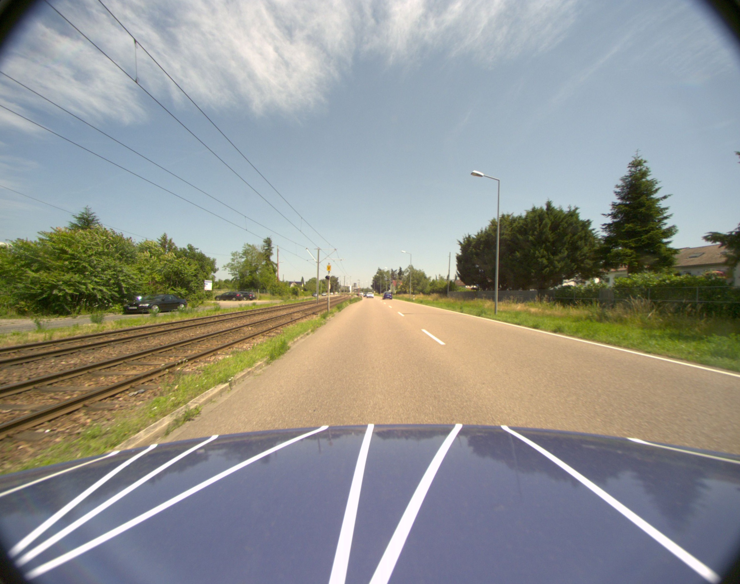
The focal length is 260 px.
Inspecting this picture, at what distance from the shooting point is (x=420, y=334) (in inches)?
400

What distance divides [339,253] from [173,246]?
6842cm

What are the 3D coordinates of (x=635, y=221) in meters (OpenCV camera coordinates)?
(21.40, -5.98, 21.06)

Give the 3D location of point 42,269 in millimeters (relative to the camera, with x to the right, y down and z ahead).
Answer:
(-17802, -1381, 14076)

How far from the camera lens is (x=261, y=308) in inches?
941

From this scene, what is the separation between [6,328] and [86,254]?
5.24 meters

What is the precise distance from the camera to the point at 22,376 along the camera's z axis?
16.4ft

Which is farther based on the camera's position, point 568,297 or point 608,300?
point 568,297

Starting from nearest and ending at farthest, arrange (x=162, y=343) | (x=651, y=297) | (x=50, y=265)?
1. (x=162, y=343)
2. (x=50, y=265)
3. (x=651, y=297)

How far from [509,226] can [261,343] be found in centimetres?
2867

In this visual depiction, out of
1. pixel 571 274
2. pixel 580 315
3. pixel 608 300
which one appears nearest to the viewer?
pixel 580 315

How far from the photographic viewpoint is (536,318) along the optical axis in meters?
15.1

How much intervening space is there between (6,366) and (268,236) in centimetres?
7344

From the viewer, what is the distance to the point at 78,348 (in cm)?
772

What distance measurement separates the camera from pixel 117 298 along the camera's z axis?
18.1m

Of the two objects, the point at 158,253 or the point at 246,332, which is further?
the point at 158,253

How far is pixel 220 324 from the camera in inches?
507

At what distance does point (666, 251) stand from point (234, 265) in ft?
260

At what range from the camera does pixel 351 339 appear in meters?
9.14

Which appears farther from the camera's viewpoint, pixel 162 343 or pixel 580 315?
pixel 580 315

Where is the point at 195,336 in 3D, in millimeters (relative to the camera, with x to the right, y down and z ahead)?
(-6524, 1526, 9615)

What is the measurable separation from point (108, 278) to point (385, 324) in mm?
17656

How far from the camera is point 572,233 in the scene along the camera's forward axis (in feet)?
81.3
